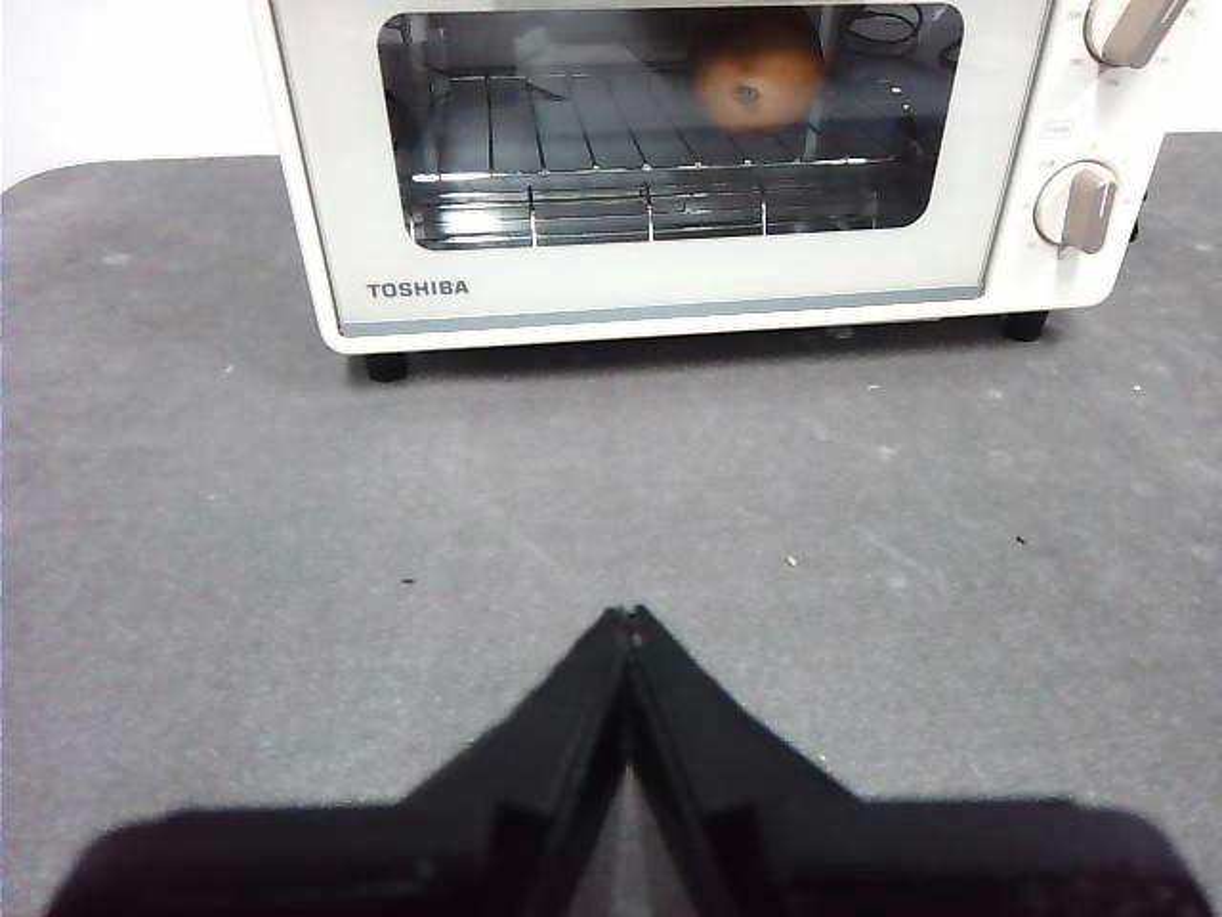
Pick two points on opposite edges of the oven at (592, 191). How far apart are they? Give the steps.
Physical span ≈ 35.6 cm
Edges: (289, 191), (1146, 191)
Span in the image = 1146 - 289 = 857 px
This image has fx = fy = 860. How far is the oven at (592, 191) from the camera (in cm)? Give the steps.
Distance from the camera = focal length * physical span / span in the image = 860 * 35.6 / 857 = 35.7 cm
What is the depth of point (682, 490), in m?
0.340
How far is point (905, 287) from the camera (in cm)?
39.8
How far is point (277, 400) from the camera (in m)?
0.397
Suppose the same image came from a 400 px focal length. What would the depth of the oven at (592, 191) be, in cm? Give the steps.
Distance from the camera = focal length * physical span / span in the image = 400 * 35.6 / 857 = 16.6 cm
